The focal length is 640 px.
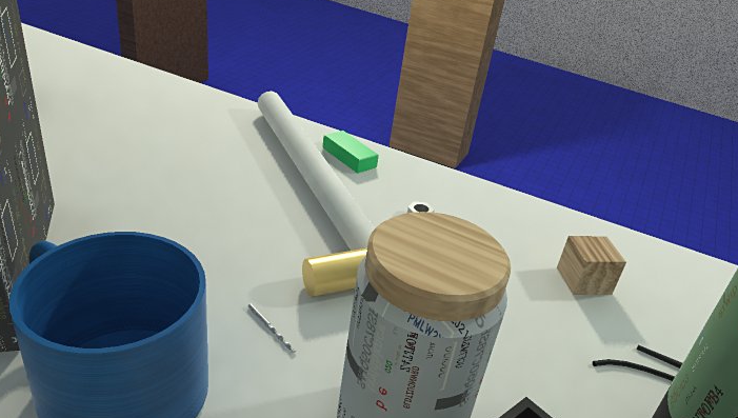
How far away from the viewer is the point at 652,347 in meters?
0.440

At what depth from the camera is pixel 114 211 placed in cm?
49.4

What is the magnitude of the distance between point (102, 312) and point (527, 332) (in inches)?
10.82

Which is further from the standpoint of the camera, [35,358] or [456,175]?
[456,175]

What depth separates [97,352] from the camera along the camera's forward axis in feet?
0.909

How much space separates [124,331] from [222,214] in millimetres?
145

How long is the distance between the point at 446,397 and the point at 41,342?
0.184m

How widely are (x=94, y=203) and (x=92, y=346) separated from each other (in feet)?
0.530

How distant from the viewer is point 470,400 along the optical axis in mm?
310

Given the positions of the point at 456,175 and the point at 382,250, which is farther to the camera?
the point at 456,175

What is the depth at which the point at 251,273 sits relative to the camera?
0.452 m

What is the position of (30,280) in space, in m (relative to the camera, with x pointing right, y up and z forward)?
(-0.171, -0.036, 0.316)

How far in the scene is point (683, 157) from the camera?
240.3 centimetres

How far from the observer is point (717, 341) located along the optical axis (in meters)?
0.306

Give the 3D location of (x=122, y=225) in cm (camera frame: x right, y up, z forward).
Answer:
(-18.7, -1.3, 47.9)

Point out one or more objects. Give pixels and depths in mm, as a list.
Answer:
- block (350, 152): 590 mm
- hammer (331, 199): 507 mm
- cube (591, 265): 463 mm

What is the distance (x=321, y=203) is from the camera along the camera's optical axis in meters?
0.520
